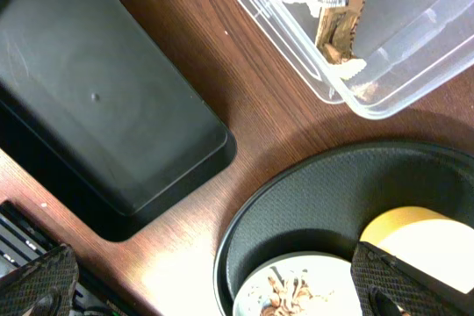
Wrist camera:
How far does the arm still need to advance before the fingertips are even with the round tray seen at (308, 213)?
That'd be 8 in.
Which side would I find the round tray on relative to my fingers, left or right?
My answer: right.
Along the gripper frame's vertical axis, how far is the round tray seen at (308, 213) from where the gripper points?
Shift 5 in down.
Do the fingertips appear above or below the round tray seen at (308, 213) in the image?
In the image, the fingertips are below the round tray seen at (308, 213).
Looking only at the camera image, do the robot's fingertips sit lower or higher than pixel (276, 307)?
In the camera image, the robot's fingertips appear higher than pixel (276, 307).
